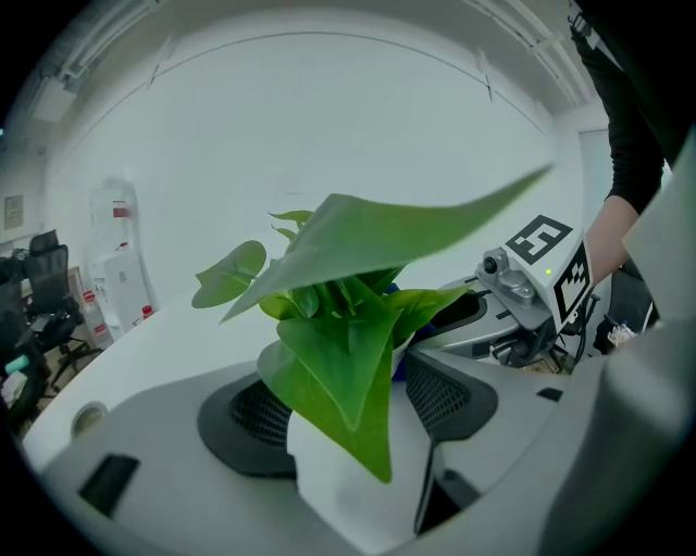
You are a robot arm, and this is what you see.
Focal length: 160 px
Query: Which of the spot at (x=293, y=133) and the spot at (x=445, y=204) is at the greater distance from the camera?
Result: spot at (x=445, y=204)
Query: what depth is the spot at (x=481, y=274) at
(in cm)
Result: 15.4
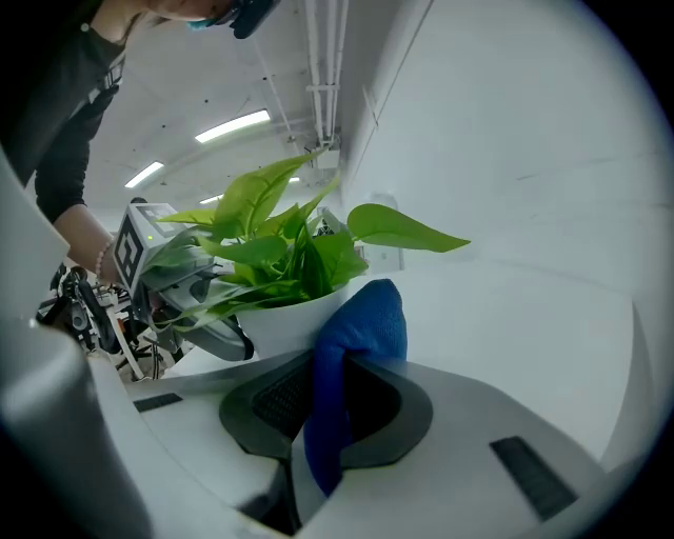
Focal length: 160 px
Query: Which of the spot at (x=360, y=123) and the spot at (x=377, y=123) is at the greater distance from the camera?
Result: spot at (x=360, y=123)
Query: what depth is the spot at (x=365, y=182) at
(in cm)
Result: 222.0
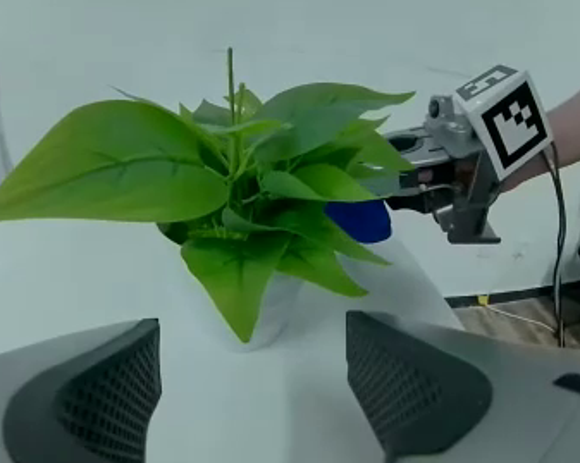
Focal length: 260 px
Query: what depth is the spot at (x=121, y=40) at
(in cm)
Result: 64.5
